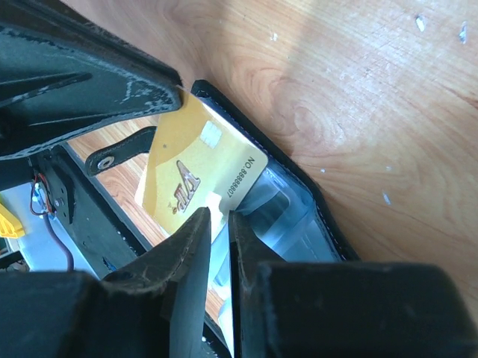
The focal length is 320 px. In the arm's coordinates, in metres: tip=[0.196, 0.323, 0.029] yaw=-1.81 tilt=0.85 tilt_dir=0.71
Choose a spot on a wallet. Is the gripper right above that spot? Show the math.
Wallet: at (293, 202)
Going straight down, the gripper lands at: (221, 214)
Error right in the picture ≈ 0.034 m
Error up in the picture ≈ 0.017 m
Picture right, in the arm's axes = (cos(yaw), sin(yaw)) = (cos(-1.81), sin(-1.81)) = (-0.237, -0.972)
Picture up, in the arm's axes = (-sin(yaw), cos(yaw)) = (0.972, -0.237)
Move = error right × picture right + error up × picture up = 0.034 × (-0.237, -0.972) + 0.017 × (0.972, -0.237) = (0.008, -0.037) m
New position = tip + move = (0.196, 0.323) + (0.008, -0.037) = (0.204, 0.286) m
Length of the move = √(0.008² + (-0.037)²) = 0.038 m
Lined up (within 0.02 m)? 0.038 ≥ 0.02, so no
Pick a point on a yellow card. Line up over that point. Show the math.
Yellow card: at (202, 168)
Going straight down, the gripper lands at: (221, 214)
Error right in the picture ≈ -0.011 m
Error up in the picture ≈ 0.021 m
Picture right, in the arm's axes = (cos(yaw), sin(yaw)) = (cos(-1.81), sin(-1.81)) = (-0.237, -0.972)
Picture up, in the arm's axes = (-sin(yaw), cos(yaw)) = (0.972, -0.237)
Move = error right × picture right + error up × picture up = -0.011 × (-0.237, -0.972) + 0.021 × (0.972, -0.237) = (0.023, 0.006) m
New position = tip + move = (0.196, 0.323) + (0.023, 0.006) = (0.219, 0.329) m
Length of the move = √(0.023² + 0.006²) = 0.024 m
Already lined up (within 0.02 m)? 0.024 ≥ 0.02, so no
